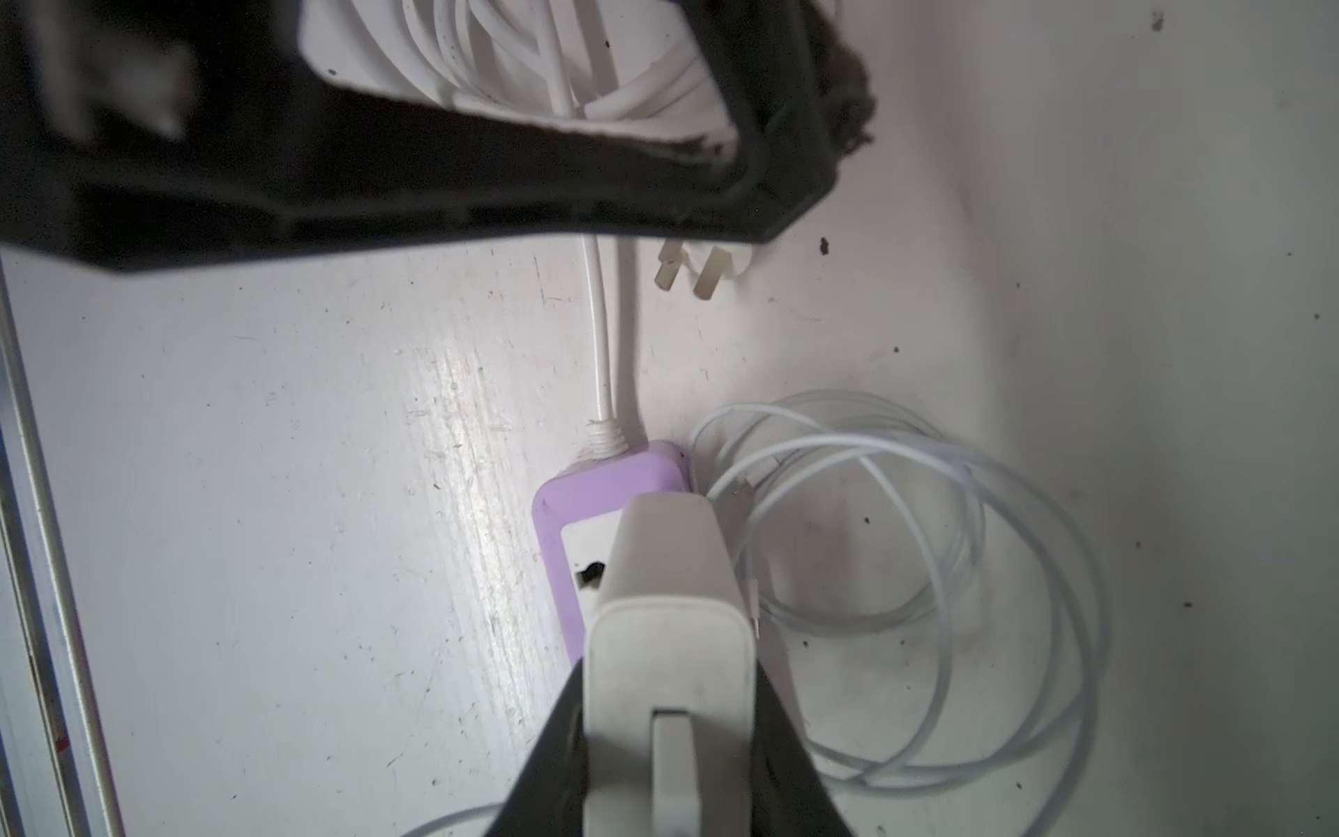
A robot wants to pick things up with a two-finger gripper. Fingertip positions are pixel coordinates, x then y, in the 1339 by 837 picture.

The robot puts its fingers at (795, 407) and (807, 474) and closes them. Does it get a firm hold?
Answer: Yes

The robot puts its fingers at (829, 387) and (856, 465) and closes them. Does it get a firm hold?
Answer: No

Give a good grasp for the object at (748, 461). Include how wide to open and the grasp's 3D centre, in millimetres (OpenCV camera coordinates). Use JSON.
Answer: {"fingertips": [[776, 406], [801, 483]], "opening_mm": 27, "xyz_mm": [43, 11, 168]}

